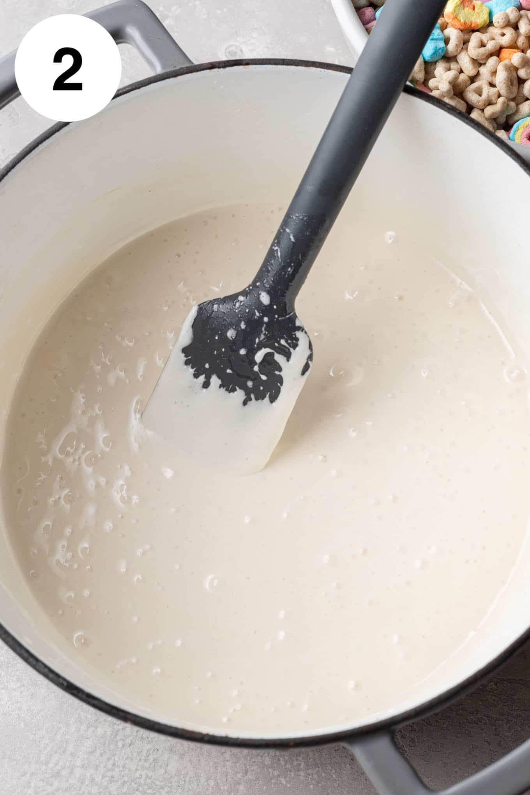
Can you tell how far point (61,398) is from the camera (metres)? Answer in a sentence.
Point (61,398) has a depth from the camera of 0.557 metres.

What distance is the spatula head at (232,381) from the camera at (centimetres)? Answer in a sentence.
From the viewpoint of this photo, the spatula head at (232,381) is 52.6 centimetres away.

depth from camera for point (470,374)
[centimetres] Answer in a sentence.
Point (470,374) appears at a camera distance of 55.9 centimetres.

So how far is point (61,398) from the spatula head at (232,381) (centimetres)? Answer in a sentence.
The segment joining point (61,398) and the spatula head at (232,381) has a length of 8.7 centimetres.

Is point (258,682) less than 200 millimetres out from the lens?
No

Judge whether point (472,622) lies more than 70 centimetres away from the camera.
No

